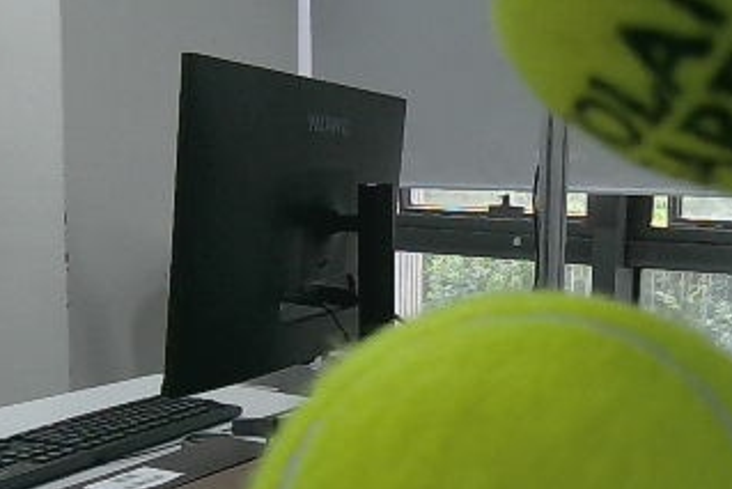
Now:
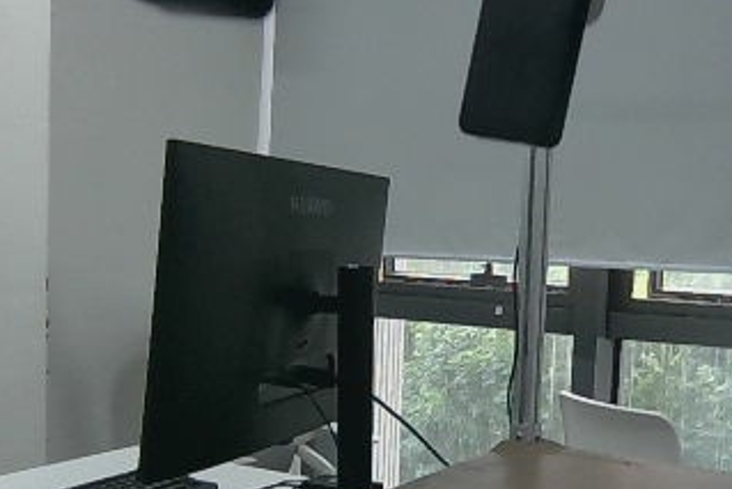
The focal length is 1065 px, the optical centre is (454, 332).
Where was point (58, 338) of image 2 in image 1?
[78, 273]
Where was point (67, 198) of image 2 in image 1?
[82, 132]
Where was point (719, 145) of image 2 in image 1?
out of view
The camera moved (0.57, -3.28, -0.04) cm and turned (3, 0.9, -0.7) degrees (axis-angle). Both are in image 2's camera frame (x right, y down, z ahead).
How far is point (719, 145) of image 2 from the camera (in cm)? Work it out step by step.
Same point in image 1: out of view, so can't triangulate
Depth by eye ≈ 228.9 cm
